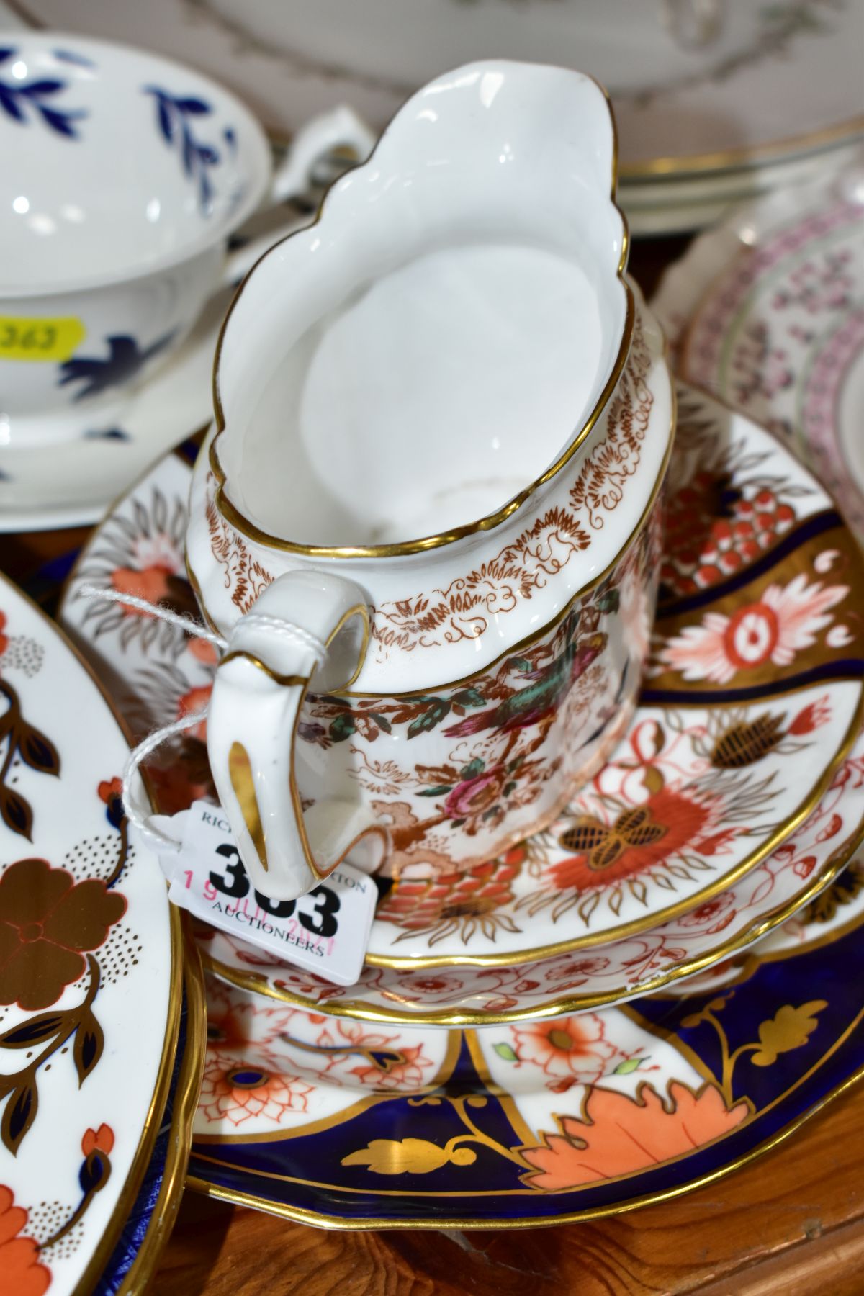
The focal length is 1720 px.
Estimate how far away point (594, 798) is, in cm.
28.8
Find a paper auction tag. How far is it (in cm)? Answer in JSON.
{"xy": [262, 918], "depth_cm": 25.3}
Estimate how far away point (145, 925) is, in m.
0.25
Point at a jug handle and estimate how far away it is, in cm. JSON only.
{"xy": [270, 726], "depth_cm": 21.4}
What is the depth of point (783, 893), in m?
0.26
